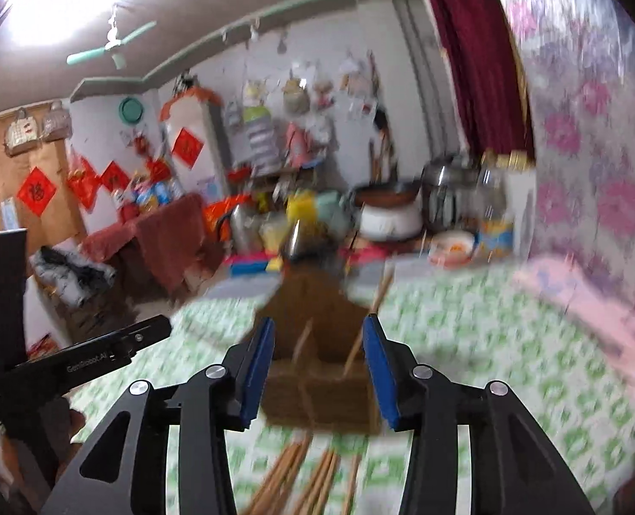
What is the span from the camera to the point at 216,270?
231.5cm

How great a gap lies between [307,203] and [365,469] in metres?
0.30

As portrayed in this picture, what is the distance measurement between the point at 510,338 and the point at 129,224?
1936mm

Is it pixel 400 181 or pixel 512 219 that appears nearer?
pixel 512 219

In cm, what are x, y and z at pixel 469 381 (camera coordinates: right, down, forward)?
(20.6, 17.0, 28.5)

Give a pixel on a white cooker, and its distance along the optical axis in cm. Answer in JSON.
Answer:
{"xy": [391, 218], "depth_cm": 83.5}

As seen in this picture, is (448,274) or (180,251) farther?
(180,251)

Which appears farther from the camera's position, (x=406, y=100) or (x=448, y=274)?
(x=406, y=100)

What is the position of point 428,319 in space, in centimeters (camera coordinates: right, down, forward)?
(20.7, 11.6, 44.7)

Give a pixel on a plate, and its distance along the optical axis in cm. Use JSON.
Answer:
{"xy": [450, 247], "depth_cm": 61.4}

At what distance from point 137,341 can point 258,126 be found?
221.4 centimetres

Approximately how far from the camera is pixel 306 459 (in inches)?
9.34

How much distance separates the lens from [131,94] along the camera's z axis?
2085 mm

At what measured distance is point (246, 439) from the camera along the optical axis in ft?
0.89

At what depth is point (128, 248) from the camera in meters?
1.72

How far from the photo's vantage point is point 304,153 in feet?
6.70

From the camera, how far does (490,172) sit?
54.7 centimetres

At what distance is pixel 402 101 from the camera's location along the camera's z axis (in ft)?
5.95

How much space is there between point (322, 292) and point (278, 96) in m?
2.49
